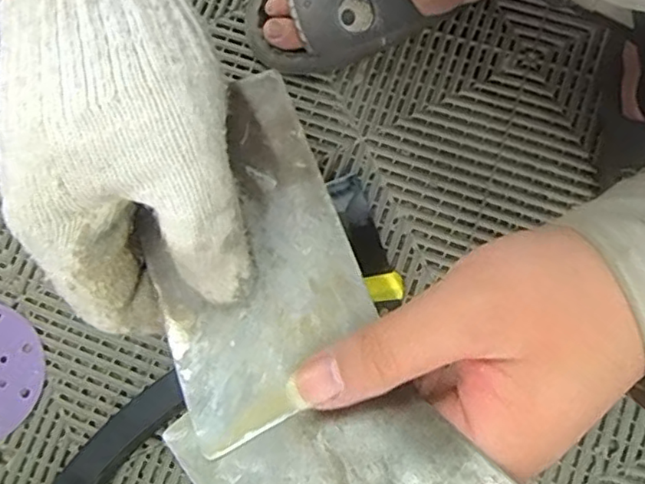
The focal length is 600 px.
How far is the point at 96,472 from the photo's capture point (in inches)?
21.25

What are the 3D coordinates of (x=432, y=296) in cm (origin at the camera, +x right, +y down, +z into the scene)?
(3.5, 1.7, 19.4)

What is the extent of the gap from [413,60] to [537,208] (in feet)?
0.668

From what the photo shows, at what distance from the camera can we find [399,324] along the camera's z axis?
0.193 metres

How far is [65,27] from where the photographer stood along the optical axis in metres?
0.179

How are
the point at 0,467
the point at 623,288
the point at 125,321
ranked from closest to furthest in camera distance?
the point at 623,288 → the point at 125,321 → the point at 0,467

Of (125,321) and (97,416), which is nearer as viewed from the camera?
(125,321)

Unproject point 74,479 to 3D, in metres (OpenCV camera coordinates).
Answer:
(-0.223, 0.214, 0.539)

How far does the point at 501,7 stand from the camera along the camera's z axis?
0.654 m

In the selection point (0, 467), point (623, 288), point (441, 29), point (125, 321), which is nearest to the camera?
point (623, 288)

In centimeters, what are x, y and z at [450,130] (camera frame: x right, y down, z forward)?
(13.5, -11.8, 64.0)

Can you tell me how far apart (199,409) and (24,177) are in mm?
97

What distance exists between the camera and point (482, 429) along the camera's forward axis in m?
0.188

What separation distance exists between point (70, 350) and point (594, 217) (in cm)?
55.0

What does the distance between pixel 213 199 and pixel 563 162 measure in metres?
0.518

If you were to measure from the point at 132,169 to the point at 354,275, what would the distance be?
0.295 ft

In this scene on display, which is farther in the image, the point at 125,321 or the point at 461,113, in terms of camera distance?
the point at 461,113

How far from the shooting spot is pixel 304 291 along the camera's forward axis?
226mm

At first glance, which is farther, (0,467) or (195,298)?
(0,467)

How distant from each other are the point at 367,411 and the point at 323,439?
0.058 ft

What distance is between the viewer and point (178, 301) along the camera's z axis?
0.734 ft

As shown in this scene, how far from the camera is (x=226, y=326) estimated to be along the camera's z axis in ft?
0.725

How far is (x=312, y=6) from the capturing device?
605 millimetres
